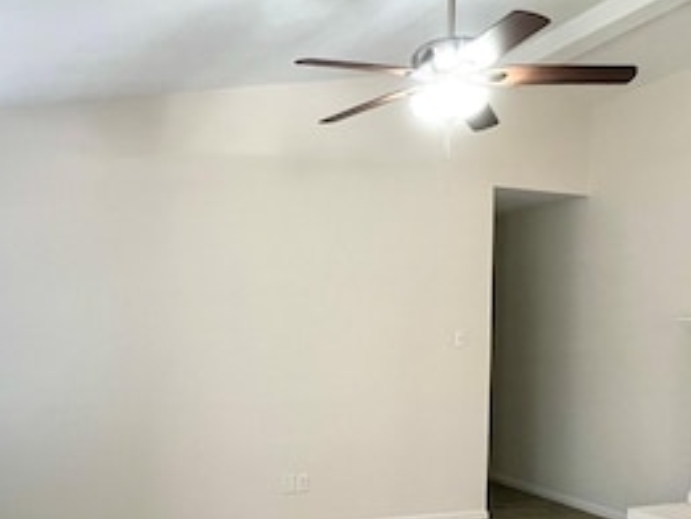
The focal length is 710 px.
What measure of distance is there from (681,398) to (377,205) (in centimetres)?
237

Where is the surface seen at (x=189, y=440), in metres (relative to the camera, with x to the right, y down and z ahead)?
(-0.99, 1.14, 4.26)

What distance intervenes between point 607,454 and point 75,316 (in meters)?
3.90

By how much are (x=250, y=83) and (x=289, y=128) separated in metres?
0.38

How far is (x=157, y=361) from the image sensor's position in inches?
166

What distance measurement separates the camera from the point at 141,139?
4326 millimetres

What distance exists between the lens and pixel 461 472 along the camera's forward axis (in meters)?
5.03

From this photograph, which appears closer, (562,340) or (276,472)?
(276,472)

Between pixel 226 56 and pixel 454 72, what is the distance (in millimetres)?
1529

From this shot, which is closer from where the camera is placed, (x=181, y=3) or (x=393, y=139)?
(x=181, y=3)

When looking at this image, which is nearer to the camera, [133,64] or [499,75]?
[499,75]

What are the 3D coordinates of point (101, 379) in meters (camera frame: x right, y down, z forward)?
(-1.48, 0.73, 4.08)

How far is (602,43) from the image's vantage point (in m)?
4.59

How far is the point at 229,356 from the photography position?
14.5ft

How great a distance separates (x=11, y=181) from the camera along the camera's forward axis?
398cm

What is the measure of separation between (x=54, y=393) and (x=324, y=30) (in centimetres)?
251

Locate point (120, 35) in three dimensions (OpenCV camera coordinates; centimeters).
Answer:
(-104, -99, 327)

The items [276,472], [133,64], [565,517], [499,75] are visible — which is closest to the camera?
[499,75]

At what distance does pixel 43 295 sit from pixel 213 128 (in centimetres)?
146

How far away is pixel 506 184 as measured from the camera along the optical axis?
5.38 meters

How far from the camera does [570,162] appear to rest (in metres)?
5.65

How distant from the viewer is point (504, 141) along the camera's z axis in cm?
537

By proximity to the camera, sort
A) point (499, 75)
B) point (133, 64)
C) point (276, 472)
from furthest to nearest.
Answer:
point (276, 472)
point (133, 64)
point (499, 75)
